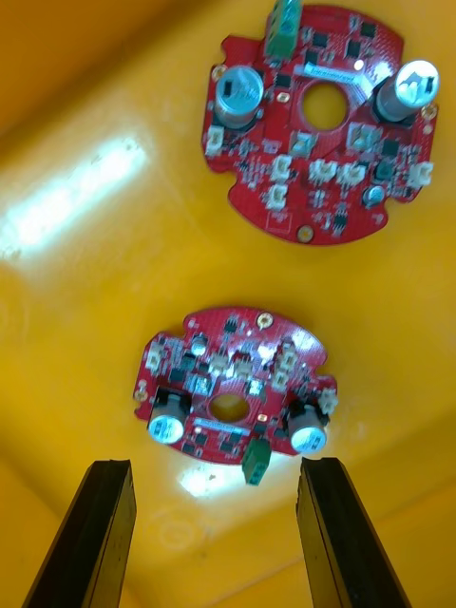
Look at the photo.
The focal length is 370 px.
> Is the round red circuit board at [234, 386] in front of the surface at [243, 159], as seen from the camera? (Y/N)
N
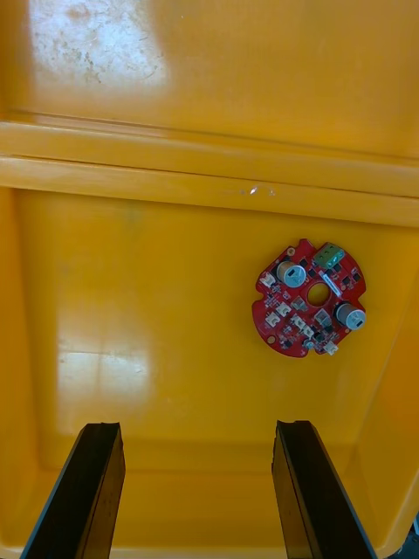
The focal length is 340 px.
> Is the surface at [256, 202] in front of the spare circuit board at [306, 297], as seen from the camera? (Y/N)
Y
